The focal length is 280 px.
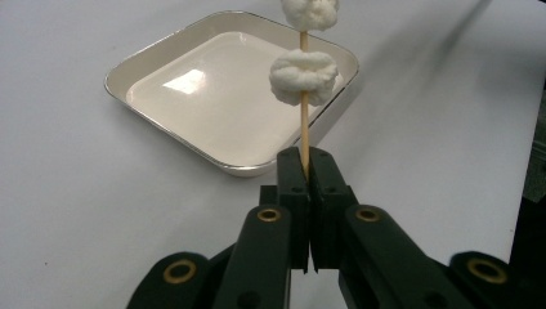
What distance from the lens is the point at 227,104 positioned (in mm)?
207

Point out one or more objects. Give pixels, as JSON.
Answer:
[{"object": "thin wooden skewer", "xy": [304, 138]}]

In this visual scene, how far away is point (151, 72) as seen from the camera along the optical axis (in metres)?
0.23

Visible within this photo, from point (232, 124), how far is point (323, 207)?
0.13 m

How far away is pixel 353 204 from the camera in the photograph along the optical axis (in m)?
0.07

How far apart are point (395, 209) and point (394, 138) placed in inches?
2.23

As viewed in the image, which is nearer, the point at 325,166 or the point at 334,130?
the point at 325,166

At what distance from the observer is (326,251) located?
0.248ft

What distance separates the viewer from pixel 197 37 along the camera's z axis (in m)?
0.25

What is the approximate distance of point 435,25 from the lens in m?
0.30

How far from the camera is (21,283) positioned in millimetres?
129

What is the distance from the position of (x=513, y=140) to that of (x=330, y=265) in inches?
7.76

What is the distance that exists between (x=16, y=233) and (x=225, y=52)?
0.20 meters

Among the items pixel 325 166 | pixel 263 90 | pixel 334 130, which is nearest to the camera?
pixel 325 166

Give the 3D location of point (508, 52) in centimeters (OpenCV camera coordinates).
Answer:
(22.6, -9.9, 26.7)

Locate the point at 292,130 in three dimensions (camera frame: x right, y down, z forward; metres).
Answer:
(0.014, -0.017, 0.194)

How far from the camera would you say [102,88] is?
0.22 meters

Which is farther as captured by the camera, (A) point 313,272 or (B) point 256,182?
(B) point 256,182
